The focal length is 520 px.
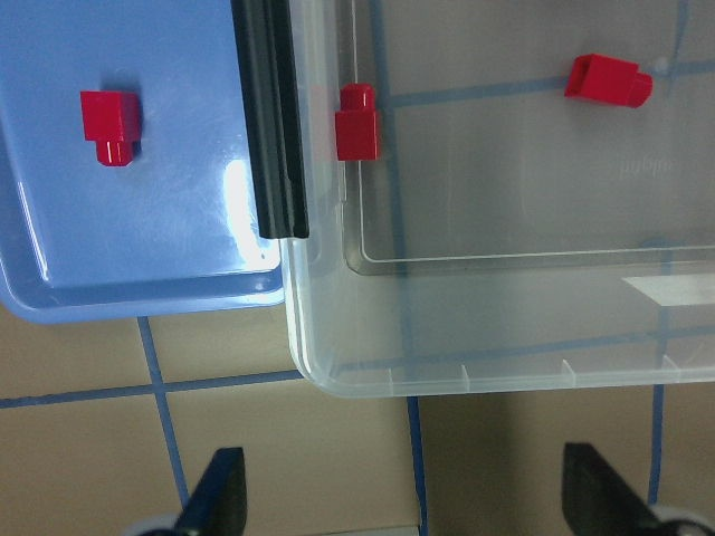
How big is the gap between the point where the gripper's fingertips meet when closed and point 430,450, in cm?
37.5

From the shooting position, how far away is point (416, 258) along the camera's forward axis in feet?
1.49

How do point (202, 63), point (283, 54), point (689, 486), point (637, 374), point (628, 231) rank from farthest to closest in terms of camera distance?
point (689, 486)
point (628, 231)
point (202, 63)
point (637, 374)
point (283, 54)

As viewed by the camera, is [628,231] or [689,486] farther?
[689,486]

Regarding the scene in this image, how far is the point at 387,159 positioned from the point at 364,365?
188mm

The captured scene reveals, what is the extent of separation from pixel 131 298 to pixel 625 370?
379 millimetres

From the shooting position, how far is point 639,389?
1.623 ft

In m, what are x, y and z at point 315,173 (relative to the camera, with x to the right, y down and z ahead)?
(-0.024, -0.051, 0.275)

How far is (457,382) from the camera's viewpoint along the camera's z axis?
1.003 feet

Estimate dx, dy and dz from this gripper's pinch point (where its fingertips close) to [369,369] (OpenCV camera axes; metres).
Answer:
(-0.007, 0.003, 0.157)

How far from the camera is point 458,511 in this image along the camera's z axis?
531 mm

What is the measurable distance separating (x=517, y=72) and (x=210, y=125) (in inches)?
9.88

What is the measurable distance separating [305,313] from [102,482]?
1.229 ft

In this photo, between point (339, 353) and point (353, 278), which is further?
point (353, 278)

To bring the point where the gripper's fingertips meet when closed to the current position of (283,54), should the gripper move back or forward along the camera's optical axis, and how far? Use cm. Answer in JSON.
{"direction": "forward", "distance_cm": 7.9}

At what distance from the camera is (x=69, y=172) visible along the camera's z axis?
16.98 inches

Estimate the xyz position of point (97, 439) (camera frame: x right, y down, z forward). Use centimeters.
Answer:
(-25.6, 16.5, 50.3)

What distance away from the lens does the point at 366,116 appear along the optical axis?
1.261ft

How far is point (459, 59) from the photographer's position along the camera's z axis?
410mm

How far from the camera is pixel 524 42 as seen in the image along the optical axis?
407 millimetres

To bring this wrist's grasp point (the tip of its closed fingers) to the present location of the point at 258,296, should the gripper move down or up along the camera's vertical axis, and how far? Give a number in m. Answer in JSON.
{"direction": "up", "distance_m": 0.035}

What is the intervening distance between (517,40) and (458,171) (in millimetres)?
109

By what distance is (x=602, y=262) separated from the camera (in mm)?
458

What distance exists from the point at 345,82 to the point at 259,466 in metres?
0.37

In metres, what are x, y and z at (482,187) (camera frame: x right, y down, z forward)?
(0.103, -0.070, 0.437)

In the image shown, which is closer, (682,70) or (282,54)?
(282,54)

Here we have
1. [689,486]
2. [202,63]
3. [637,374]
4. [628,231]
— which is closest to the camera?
[637,374]
